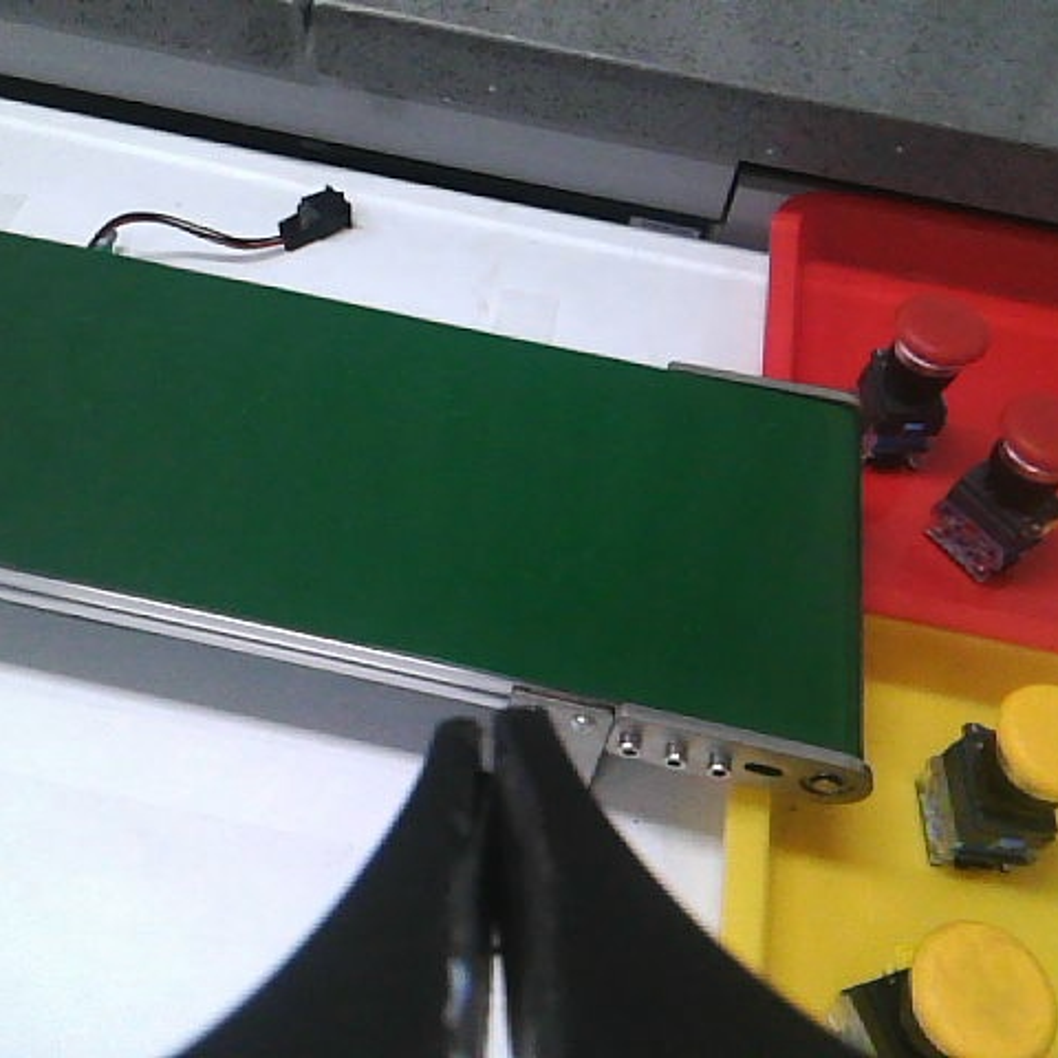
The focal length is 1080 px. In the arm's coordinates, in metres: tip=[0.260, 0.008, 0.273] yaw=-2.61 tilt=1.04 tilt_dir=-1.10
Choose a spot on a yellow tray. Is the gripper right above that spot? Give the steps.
Yellow tray: at (834, 893)
Going straight down, the gripper lands: below the image
Offset right in the image ~ 0.136 m
Offset up in the image ~ 0.083 m
Image right, in the arm's axes = (cos(yaw), sin(yaw)) = (cos(-2.61), sin(-2.61)) = (-0.862, -0.507)
Image up, in the arm's axes = (-sin(yaw), cos(yaw)) = (0.507, -0.862)
Move = offset right * image right + offset up * image up = 0.136 * (-0.862, -0.507) + 0.083 * (0.507, -0.862) = (-0.075, -0.140) m
New position = tip + move = (0.260, 0.008) + (-0.075, -0.140) = (0.185, -0.132) m
Distance to move = sqrt((-0.075)**2 + (-0.140)**2) = 0.159 m
Lined up (within 0.02 m)? 0.159 >= 0.02, so no
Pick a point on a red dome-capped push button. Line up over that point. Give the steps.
Red dome-capped push button: at (942, 336)
Going straight down, the gripper lands: below the image
Offset right in the image ~ 0.195 m
Offset up in the image ~ 0.276 m
Image right, in the arm's axes = (cos(yaw), sin(yaw)) = (cos(-2.61), sin(-2.61)) = (-0.862, -0.507)
Image up, in the arm's axes = (-sin(yaw), cos(yaw)) = (0.507, -0.862)
Move = offset right * image right + offset up * image up = 0.195 * (-0.862, -0.507) + 0.276 * (0.507, -0.862) = (-0.028, -0.337) m
New position = tip + move = (0.260, 0.008) + (-0.028, -0.337) = (0.232, -0.329) m
Distance to move = sqrt((-0.028)**2 + (-0.337)**2) = 0.338 m
Already lined up (within 0.02 m)? 0.338 >= 0.02, so no
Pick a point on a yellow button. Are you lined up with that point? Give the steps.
Yellow button: at (981, 992)
Going straight down, the gripper lands: below the image
Offset right in the image ~ 0.140 m
Offset up in the image ~ 0.031 m
Image right, in the arm's axes = (cos(yaw), sin(yaw)) = (cos(-2.61), sin(-2.61)) = (-0.862, -0.507)
Image up, in the arm's axes = (-sin(yaw), cos(yaw)) = (0.507, -0.862)
Move = offset right * image right + offset up * image up = 0.140 * (-0.862, -0.507) + 0.031 * (0.507, -0.862) = (-0.105, -0.098) m
New position = tip + move = (0.260, 0.008) + (-0.105, -0.098) = (0.155, -0.090) m
Distance to move = sqrt((-0.105)**2 + (-0.098)**2) = 0.144 m
Lined up (within 0.02 m)? 0.144 >= 0.02, so no
